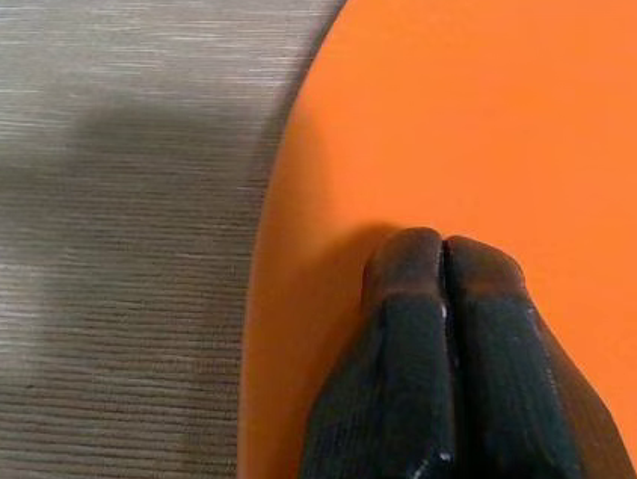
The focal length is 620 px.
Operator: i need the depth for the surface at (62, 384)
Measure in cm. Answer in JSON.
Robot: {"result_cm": 12.0}
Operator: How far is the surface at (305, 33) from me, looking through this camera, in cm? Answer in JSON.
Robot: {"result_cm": 16.9}
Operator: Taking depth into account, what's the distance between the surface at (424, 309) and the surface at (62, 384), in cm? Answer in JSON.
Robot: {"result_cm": 8.1}
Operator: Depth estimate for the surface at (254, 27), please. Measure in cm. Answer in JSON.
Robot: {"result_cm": 17.5}
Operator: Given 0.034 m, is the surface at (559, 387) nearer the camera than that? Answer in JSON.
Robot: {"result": false}
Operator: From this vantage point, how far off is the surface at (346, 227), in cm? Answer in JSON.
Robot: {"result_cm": 11.7}
